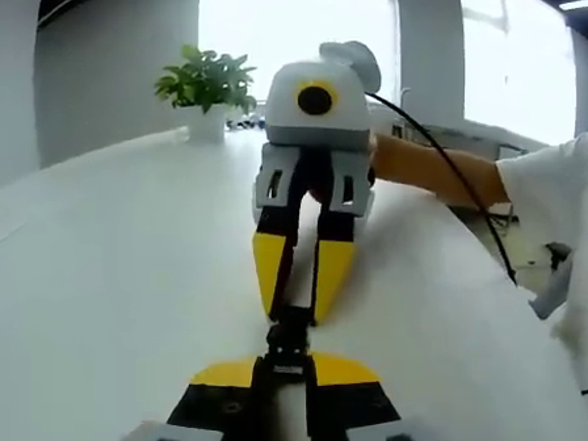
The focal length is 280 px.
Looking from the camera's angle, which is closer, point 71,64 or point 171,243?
point 171,243

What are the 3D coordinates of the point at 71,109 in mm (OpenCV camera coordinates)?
(-2431, -1267, 2165)

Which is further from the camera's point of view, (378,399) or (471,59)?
(471,59)

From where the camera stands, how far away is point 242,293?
17.4cm

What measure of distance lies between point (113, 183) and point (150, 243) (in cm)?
28.1

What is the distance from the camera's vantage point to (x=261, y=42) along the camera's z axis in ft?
6.65

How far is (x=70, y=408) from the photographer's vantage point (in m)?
0.07

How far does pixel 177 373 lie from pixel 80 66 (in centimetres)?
337.2

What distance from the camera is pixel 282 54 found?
2063 mm

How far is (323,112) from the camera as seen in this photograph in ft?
0.59

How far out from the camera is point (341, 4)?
183.9 centimetres

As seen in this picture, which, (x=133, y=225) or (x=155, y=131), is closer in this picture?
(x=133, y=225)

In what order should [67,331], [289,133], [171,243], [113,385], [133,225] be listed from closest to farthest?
[113,385], [67,331], [289,133], [171,243], [133,225]

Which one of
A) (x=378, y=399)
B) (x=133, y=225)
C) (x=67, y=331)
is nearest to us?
(x=378, y=399)

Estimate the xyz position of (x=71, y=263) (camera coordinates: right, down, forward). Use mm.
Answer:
(-198, 37, 188)

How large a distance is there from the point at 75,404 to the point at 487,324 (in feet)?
0.78

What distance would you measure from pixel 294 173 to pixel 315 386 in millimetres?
139

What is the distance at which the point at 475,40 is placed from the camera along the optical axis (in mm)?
1714

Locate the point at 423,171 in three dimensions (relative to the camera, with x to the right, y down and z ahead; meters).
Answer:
(0.152, -0.058, 0.299)

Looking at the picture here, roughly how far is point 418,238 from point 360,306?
0.401 feet

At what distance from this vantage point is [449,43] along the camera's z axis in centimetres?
179.1

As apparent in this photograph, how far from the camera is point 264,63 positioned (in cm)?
210.2

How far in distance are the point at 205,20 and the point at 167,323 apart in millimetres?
2675
